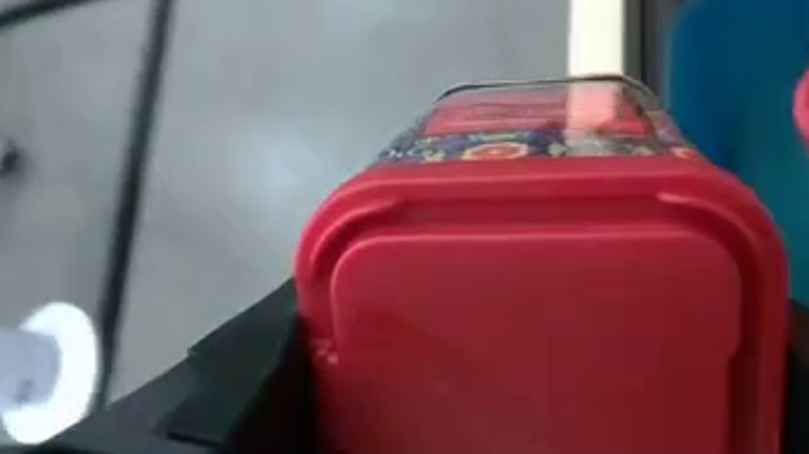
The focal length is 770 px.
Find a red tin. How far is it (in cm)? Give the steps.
Position in the image: (540, 358)
Endpoints: (306, 328), (786, 328)
Span in pixels = 786 − 306 = 480 px
Actual span ≈ 4.7 cm
Distance = focal length × actual span / span in pixels = 770 × 4.7 / 480 = 7.5 cm
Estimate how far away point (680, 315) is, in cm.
7.1
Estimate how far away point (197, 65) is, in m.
1.682
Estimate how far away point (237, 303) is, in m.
1.417
